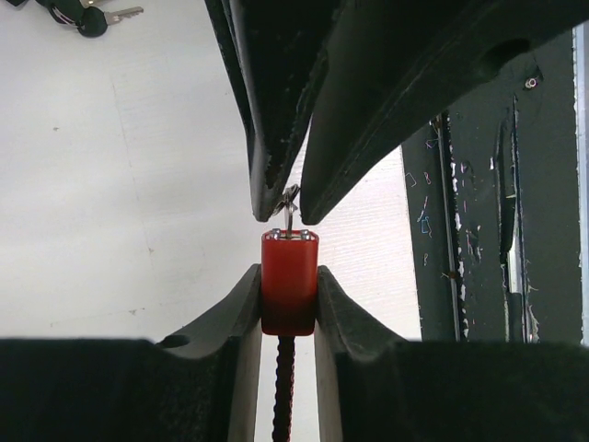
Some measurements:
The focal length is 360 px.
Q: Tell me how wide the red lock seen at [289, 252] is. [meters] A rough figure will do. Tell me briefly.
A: 0.02 m wide.
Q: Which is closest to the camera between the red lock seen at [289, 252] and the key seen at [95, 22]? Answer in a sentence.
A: The red lock is nearer.
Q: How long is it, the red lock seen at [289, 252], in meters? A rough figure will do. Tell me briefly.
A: Maybe 0.03 m.
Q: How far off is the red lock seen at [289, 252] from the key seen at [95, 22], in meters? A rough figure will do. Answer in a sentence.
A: I get 0.29 m.
